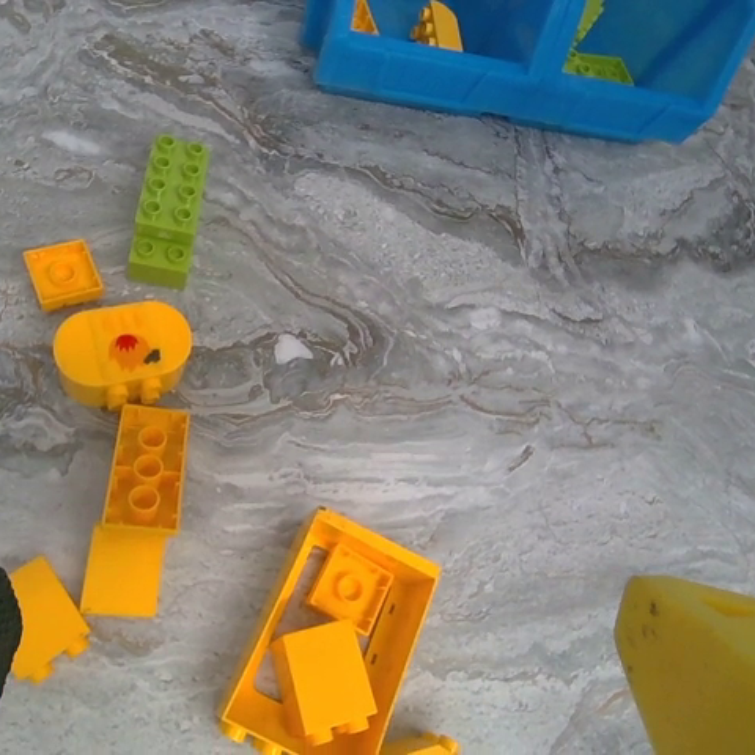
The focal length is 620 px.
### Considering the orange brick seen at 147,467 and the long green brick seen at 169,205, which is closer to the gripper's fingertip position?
the orange brick

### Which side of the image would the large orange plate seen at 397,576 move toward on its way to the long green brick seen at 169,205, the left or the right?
left

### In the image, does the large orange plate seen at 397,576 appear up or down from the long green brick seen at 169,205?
down

